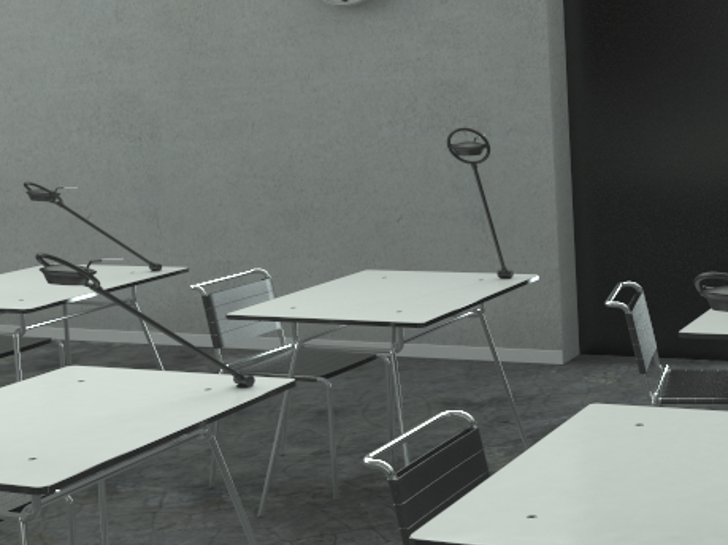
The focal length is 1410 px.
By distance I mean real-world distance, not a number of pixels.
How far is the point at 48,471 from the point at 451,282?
86.6 inches

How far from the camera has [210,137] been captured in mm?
7115

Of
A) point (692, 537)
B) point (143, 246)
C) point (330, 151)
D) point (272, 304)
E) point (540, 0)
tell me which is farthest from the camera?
point (143, 246)

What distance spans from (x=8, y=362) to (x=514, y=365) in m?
2.58

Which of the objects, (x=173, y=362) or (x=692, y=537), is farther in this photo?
(x=173, y=362)

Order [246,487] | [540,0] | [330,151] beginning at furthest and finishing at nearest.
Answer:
[330,151]
[540,0]
[246,487]

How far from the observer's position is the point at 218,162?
23.4 ft

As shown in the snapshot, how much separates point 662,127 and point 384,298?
85.6 inches

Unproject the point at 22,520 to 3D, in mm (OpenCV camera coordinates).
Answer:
(-679, 495, 2969)

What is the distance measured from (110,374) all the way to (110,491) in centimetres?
137

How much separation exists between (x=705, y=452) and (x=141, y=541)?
2.26m

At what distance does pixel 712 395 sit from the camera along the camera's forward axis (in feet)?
13.3

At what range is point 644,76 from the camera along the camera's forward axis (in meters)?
6.21

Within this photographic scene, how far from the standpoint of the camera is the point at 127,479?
16.8ft

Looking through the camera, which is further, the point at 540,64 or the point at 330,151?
the point at 330,151

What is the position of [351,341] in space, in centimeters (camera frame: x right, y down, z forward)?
(-6, 33, 694)

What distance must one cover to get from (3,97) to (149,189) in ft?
3.35

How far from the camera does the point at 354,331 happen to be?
6924mm

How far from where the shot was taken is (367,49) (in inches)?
260

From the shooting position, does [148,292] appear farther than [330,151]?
Yes

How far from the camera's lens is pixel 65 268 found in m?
3.09

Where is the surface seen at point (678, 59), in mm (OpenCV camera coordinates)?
(1395, -948, 6120)

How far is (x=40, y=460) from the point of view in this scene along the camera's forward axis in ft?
9.68
